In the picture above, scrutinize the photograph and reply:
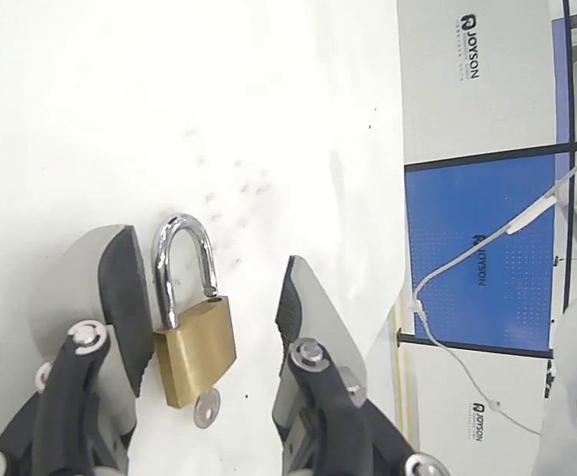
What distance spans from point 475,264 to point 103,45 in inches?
129.90

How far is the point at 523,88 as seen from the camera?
100.87 inches

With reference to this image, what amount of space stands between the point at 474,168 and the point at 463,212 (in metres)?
0.319

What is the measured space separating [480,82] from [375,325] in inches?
104.19

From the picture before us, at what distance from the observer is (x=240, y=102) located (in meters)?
0.196

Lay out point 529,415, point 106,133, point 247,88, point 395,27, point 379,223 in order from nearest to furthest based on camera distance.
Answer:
point 106,133, point 247,88, point 379,223, point 395,27, point 529,415

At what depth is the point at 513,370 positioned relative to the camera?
10.749 ft

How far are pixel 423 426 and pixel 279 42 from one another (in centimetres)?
444.5

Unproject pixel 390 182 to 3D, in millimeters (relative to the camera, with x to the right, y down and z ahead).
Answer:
(131, -72, 525)

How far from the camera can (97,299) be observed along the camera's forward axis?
0.084 metres

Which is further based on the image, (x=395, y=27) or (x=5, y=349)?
(x=395, y=27)

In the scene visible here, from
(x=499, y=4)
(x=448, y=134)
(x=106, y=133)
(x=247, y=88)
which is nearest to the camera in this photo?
(x=106, y=133)

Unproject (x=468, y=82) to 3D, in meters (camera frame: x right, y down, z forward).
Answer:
(1.141, -0.994, 2.667)

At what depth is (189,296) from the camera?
0.158 m

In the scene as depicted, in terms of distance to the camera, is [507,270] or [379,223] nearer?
[379,223]

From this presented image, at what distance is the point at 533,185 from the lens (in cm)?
272.7

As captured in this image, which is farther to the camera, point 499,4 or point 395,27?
point 499,4

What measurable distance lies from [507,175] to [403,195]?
8.286 feet

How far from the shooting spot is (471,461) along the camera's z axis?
12.520ft

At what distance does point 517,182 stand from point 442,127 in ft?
2.010

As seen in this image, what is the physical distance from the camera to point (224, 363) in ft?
0.514

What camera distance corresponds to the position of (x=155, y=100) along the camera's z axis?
14.2 cm

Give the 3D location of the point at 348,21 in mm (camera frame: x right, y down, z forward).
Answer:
(52, -192, 353)
